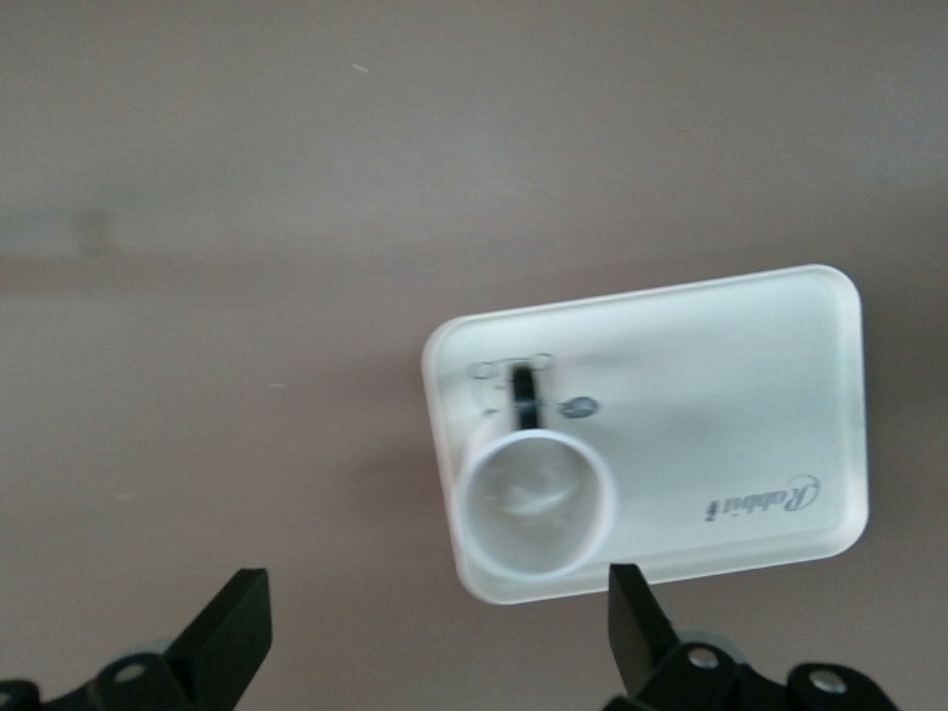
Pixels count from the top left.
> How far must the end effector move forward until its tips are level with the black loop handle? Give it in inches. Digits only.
9.0
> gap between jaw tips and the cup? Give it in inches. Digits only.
10.7
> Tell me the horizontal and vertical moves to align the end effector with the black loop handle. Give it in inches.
right 1.6; up 0.9
